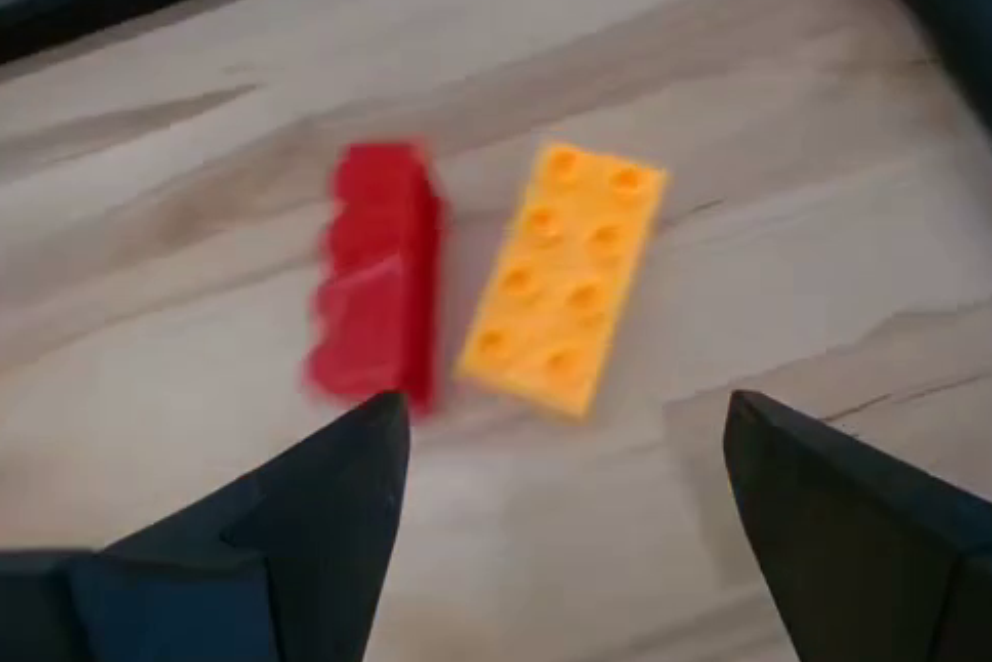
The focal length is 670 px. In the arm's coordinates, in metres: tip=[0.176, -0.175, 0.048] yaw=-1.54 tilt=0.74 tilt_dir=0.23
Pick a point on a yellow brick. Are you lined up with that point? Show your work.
Yellow brick: pixel (535, 351)
Spot straight below the gripper: (594, 472)
Error right in the image: about -0.012 m
Error up in the image: about 0.026 m
Image right, in the arm's axes = (cos(yaw), sin(yaw)) = (cos(-1.54), sin(-1.54)) = (0.031, -1.000)
Image up, in the arm's axes = (-sin(yaw), cos(yaw)) = (1.000, 0.031)
Move = error right * image right + error up * image up = -0.012 * (0.031, -1.000) + 0.026 * (1.000, 0.031) = (0.026, 0.013) m
Target = tip + move = (0.176, -0.175) + (0.026, 0.013) = (0.202, -0.162) m
Distance to move = sqrt(0.026^2 + 0.013^2) = 0.029 m
Lined up (within 0.02 m)? 0.029 >= 0.02, so no
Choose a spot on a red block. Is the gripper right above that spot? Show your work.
Red block: pixel (372, 355)
Spot straight below the gripper: (594, 472)
Error right in the image: about -0.051 m
Error up in the image: about 0.025 m
Image right, in the arm's axes = (cos(yaw), sin(yaw)) = (cos(-1.54), sin(-1.54)) = (0.031, -1.000)
Image up, in the arm's axes = (-sin(yaw), cos(yaw)) = (1.000, 0.031)
Move = error right * image right + error up * image up = -0.051 * (0.031, -1.000) + 0.025 * (1.000, 0.031) = (0.023, 0.052) m
Target = tip + move = (0.176, -0.175) + (0.023, 0.052) = (0.199, -0.123) m
Distance to move = sqrt(0.023^2 + 0.052^2) = 0.057 m
Lined up (within 0.02 m)? 0.057 >= 0.02, so no
